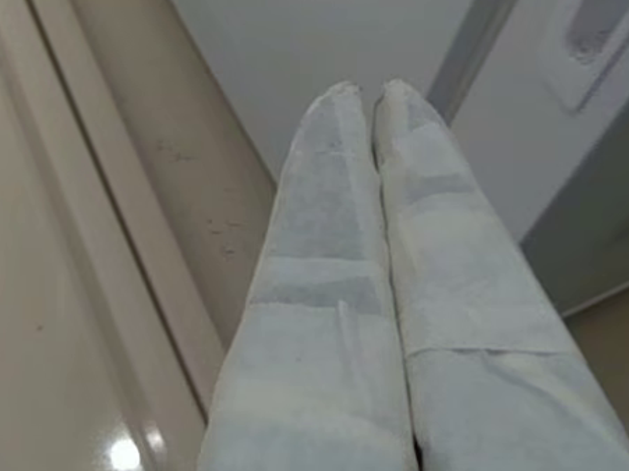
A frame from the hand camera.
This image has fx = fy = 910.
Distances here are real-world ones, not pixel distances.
Operator: How far is the spot at (81,138) from the spot at (166,360)? Reply in plain English.
Robot: approx 4.3in
Operator: Can you estimate how far the spot at (92,35) is from the spot at (119,438)? Reply in plain English.
Robot: About 8.0in apart.
Operator: Could you estimate how far the spot at (205,328) is from the camera? Reply in plain English.
Robot: The camera is 13.5in from the spot at (205,328).
Operator: distance camera the spot at (119,438)
Reply in plain English.
Robot: I'd say 13.1in.
